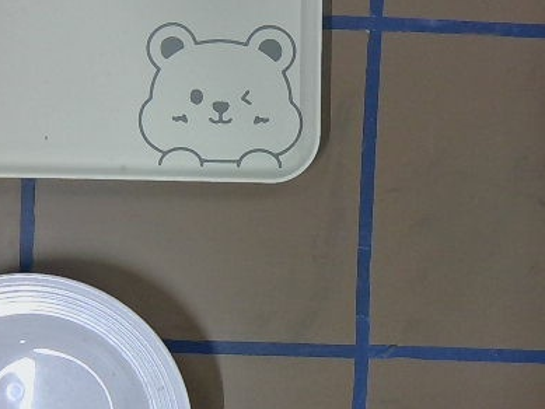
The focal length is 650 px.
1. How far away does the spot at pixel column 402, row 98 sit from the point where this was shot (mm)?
464
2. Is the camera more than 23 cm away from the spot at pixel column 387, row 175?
yes
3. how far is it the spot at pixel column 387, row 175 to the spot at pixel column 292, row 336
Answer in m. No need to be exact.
0.14
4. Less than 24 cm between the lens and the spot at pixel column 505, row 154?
no
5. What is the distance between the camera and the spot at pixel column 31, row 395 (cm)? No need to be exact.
48
